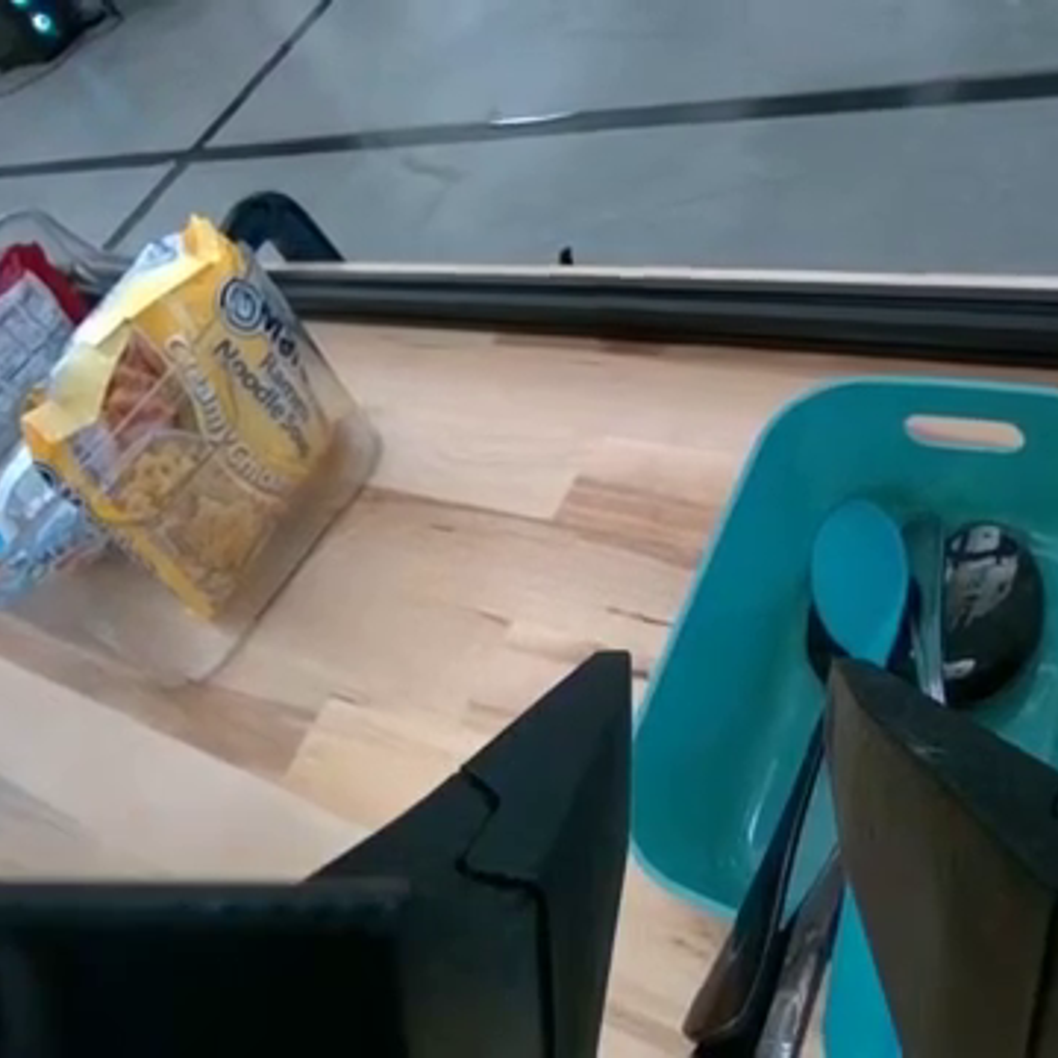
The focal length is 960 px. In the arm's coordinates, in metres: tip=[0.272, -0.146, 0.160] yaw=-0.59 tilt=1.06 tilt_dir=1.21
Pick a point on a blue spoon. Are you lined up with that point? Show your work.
Blue spoon: pixel (862, 577)
Going straight down, the gripper lands at: (950, 1005)
Offset right in the picture ≈ -0.002 m
Offset up in the picture ≈ 0.114 m
Picture right, in the arm's axes = (cos(yaw), sin(yaw)) = (cos(-0.59), sin(-0.59)) = (0.831, -0.556)
Picture up, in the arm's axes = (-sin(yaw), cos(yaw)) = (0.556, 0.831)
Move = offset right × picture right + offset up × picture up = -0.002 × (0.831, -0.556) + 0.114 × (0.556, 0.831) = (0.062, 0.096) m
New position = tip + move = (0.272, -0.146) + (0.062, 0.096) = (0.334, -0.050) m
Length of the move = √(0.062² + 0.096²) = 0.114 m
Lined up (within 0.02 m)? 0.114 ≥ 0.02, so no
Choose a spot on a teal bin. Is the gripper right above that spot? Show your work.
Teal bin: pixel (1018, 456)
Going straight down, the gripper lands at: (950, 1005)
Offset right in the picture ≈ 0.050 m
Offset up in the picture ≈ 0.134 m
Picture right, in the arm's axes = (cos(yaw), sin(yaw)) = (cos(-0.59), sin(-0.59)) = (0.831, -0.556)
Picture up, in the arm's axes = (-sin(yaw), cos(yaw)) = (0.556, 0.831)
Move = offset right × picture right + offset up × picture up = 0.050 × (0.831, -0.556) + 0.134 × (0.556, 0.831) = (0.116, 0.084) m
New position = tip + move = (0.272, -0.146) + (0.116, 0.084) = (0.388, -0.062) m
Length of the move = √(0.116² + 0.084²) = 0.143 m
Lined up (within 0.02 m)? 0.143 ≥ 0.02, so no
